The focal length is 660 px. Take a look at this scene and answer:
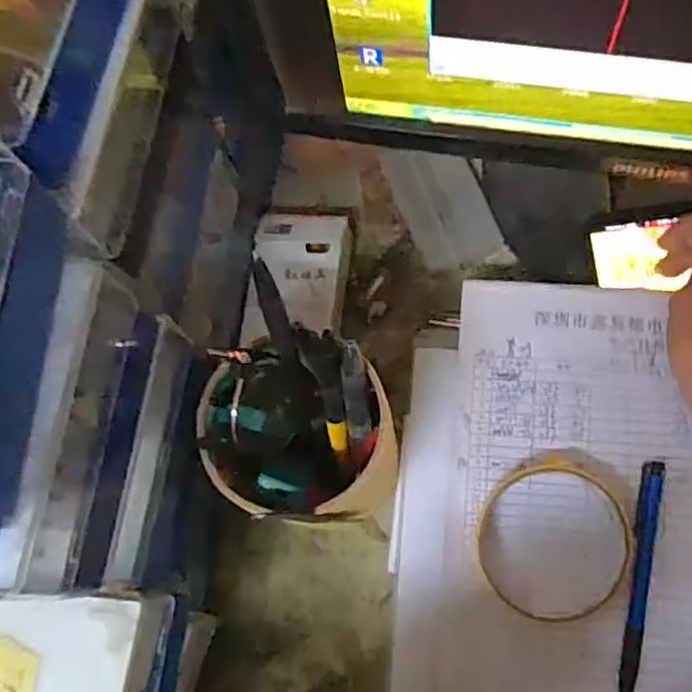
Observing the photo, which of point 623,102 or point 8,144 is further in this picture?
point 623,102

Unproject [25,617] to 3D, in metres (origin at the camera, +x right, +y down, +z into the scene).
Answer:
(-0.112, 0.098, 0.246)

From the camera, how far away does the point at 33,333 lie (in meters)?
0.210

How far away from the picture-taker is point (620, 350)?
0.372 meters

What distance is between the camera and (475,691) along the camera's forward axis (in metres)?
0.330

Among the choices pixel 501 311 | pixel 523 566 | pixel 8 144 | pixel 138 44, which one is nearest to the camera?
pixel 8 144

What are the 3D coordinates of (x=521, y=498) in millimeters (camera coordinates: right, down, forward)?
(100, 87, 358)

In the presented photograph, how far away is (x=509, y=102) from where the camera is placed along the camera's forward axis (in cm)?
34.5

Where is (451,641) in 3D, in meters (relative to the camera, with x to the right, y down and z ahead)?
(0.058, 0.161, 0.343)

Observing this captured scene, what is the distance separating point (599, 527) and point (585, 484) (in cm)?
2.4

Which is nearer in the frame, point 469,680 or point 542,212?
point 469,680

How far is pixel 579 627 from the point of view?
33.5 centimetres

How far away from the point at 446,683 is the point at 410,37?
325 mm

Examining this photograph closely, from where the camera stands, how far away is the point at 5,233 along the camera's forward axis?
0.649 feet

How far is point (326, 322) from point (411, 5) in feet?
0.574

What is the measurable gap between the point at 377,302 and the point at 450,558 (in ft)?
0.542

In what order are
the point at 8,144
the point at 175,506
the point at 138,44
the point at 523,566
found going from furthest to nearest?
1. the point at 523,566
2. the point at 175,506
3. the point at 138,44
4. the point at 8,144

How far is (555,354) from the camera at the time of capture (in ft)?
1.236

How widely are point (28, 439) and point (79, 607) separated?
0.248 feet

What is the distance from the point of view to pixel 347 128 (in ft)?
1.294

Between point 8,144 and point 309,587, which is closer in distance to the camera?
point 8,144

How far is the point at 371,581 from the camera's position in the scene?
377 mm

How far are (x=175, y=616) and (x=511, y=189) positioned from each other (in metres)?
0.319
